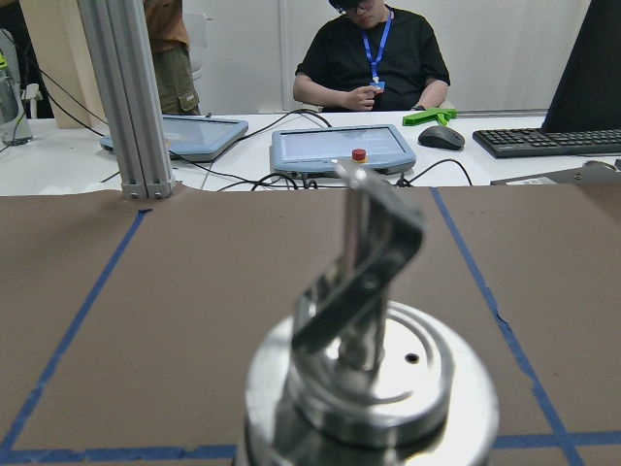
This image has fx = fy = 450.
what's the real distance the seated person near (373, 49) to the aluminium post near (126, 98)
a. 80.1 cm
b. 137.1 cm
b.
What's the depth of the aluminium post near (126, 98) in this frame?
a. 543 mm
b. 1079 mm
a.
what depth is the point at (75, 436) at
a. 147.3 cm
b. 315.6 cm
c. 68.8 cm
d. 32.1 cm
d.
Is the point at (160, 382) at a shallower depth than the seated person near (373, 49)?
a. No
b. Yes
b.
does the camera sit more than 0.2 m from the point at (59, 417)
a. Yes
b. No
a.
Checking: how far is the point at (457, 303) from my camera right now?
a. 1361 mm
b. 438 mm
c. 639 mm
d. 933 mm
b.
